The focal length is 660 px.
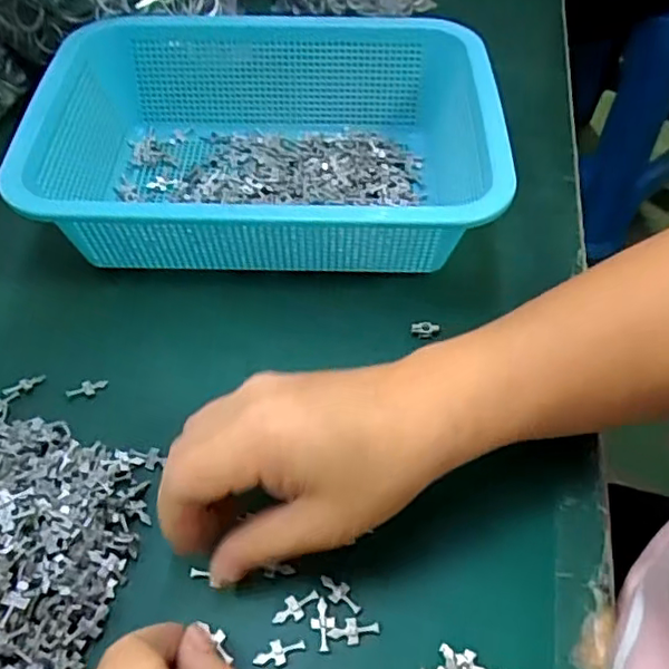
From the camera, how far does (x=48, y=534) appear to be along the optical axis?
0.28 metres

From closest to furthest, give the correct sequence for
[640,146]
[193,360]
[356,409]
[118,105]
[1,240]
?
[356,409] < [193,360] < [1,240] < [118,105] < [640,146]

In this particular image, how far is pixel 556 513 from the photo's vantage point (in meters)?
0.31

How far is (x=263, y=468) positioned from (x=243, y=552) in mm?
46

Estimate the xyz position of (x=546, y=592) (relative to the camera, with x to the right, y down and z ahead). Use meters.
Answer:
(0.093, 0.113, 0.291)

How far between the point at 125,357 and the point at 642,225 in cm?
131.0

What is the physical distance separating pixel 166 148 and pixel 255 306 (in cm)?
16.1

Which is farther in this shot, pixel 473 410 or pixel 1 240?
pixel 1 240

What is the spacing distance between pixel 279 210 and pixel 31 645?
21.7 centimetres

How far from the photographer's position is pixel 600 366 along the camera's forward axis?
26.6 cm

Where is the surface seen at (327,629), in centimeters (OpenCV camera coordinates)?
(-0.3, 12.4, 27.7)

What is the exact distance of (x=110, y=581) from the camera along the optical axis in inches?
11.22

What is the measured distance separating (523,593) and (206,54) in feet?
1.26

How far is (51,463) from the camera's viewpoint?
0.30m

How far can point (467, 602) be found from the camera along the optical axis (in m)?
0.29

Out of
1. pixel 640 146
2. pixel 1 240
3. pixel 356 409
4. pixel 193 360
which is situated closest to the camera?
pixel 356 409

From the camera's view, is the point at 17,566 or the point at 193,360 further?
the point at 193,360

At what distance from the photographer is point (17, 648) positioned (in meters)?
0.25

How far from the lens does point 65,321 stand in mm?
375

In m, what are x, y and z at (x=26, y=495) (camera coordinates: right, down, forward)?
(-0.133, 0.069, 0.281)

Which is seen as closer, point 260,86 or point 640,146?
point 260,86

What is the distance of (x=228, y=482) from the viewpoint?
0.785 feet

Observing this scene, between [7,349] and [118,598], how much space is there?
0.16 m
